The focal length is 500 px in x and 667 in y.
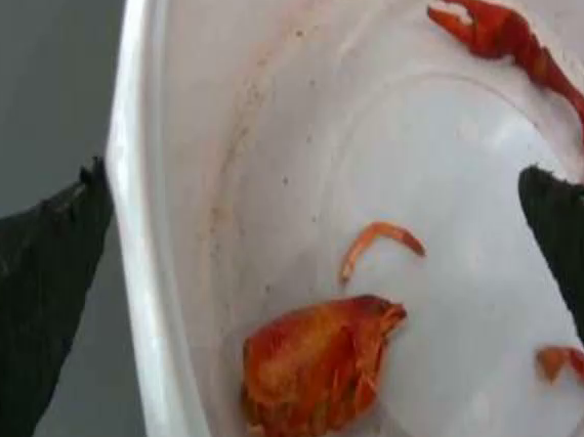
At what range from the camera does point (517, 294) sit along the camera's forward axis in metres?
0.19

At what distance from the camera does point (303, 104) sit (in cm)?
18.3

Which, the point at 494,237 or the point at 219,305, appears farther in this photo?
the point at 494,237

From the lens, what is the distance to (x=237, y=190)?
171mm

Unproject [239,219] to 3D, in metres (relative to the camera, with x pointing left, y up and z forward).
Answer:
(0.018, 0.000, 0.169)

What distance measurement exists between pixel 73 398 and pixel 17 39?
9.2 cm

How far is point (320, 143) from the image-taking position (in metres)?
0.18

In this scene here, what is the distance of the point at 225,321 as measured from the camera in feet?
0.53

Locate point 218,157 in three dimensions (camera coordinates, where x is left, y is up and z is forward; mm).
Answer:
(26, 16, 172)

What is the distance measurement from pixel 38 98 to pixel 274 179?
82mm

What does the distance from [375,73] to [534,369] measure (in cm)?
10.0

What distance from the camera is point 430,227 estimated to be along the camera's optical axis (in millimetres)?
185

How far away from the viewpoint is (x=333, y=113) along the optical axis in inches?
7.29

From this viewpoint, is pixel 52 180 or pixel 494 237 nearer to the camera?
pixel 52 180

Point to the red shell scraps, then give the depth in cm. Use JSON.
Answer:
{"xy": [318, 365], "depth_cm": 15.4}

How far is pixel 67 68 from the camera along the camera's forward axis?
0.17m

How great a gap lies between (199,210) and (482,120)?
0.12 m
